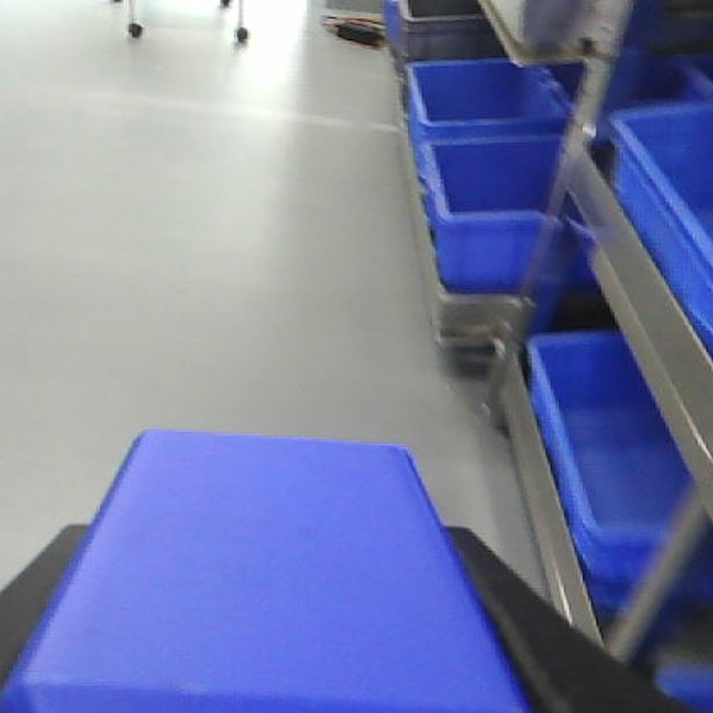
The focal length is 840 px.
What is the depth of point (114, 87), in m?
2.90
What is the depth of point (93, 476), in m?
1.49
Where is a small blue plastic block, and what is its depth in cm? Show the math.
Location: (265, 639)
Edge pixels: (41, 622), (486, 622)
Apparent size = 486 − 41 = 445 px
Actual size ≈ 4.7 cm
Distance from the camera = focal length × actual size ÷ apparent size = 840 × 4.7 ÷ 445 = 8.9 cm
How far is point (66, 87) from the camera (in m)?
2.88
